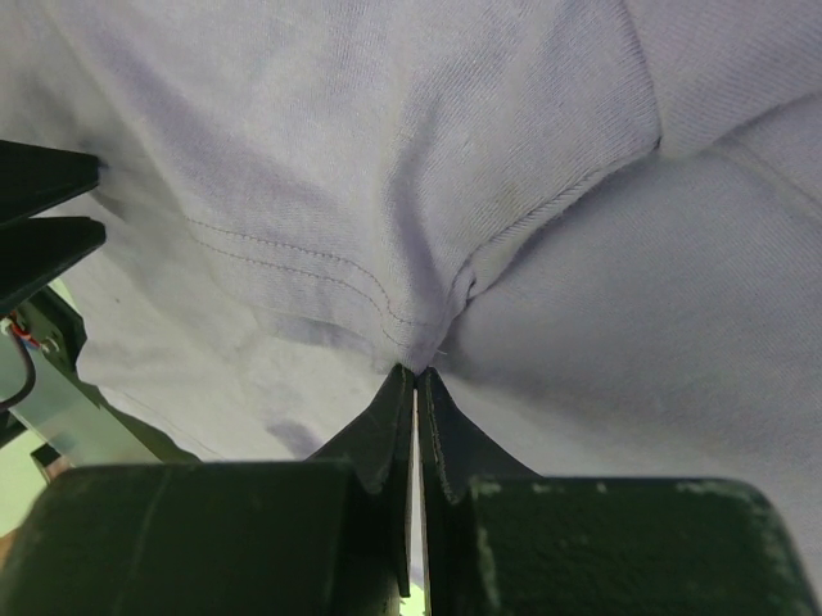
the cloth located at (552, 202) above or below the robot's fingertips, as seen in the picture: above
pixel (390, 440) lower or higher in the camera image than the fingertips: lower
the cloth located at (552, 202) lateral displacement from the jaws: 27 mm right
